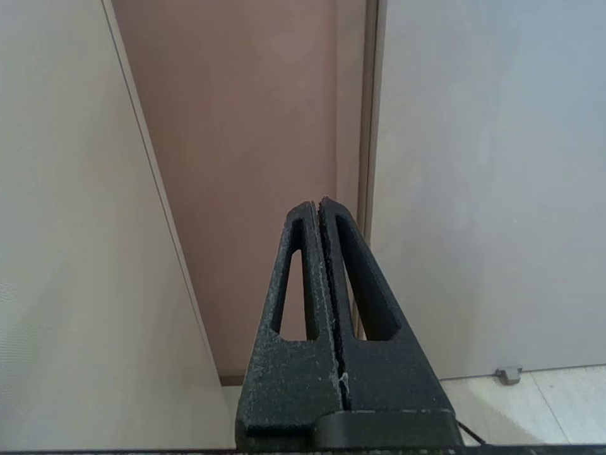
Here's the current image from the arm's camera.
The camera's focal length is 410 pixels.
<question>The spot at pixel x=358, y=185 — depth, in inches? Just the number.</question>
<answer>23.9</answer>
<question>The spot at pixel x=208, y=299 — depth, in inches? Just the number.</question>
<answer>30.6</answer>
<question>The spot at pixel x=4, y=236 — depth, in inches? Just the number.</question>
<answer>8.7</answer>
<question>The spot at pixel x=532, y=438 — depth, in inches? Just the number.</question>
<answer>31.0</answer>
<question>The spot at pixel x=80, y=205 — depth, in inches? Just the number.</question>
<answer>12.0</answer>
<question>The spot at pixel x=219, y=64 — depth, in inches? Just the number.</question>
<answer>20.8</answer>
